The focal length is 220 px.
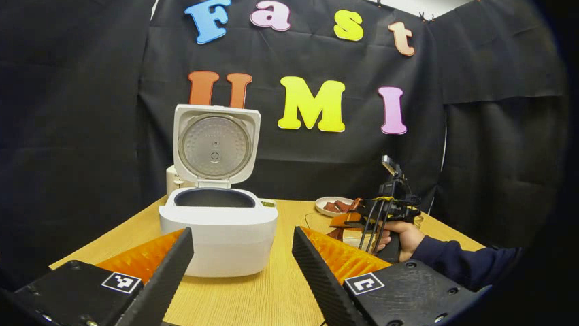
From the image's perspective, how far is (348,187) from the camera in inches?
42.47

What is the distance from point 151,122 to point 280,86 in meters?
0.668

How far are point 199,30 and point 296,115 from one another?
0.729 metres

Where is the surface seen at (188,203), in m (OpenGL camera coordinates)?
(-0.241, -0.118, -0.480)

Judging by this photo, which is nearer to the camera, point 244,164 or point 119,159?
point 244,164

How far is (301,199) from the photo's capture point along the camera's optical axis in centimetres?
105.6

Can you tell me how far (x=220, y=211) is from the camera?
1.177 ft

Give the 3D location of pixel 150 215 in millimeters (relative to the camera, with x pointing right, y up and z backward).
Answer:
(-422, -204, -565)

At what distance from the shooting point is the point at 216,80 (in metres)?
0.925

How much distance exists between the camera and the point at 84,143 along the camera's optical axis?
1.825ft

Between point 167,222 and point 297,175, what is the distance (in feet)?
2.542

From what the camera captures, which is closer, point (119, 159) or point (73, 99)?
point (73, 99)

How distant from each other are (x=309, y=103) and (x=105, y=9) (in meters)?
1.115

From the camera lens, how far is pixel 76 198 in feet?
1.740

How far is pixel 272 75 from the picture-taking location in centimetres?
96.6

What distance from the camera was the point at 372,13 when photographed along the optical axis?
954 millimetres

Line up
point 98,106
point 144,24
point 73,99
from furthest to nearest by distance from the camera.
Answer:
point 144,24 > point 98,106 > point 73,99

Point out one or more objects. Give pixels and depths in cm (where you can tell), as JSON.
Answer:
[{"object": "rice cooker", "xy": [219, 229], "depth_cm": 32.2}, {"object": "table", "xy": [252, 302]}]
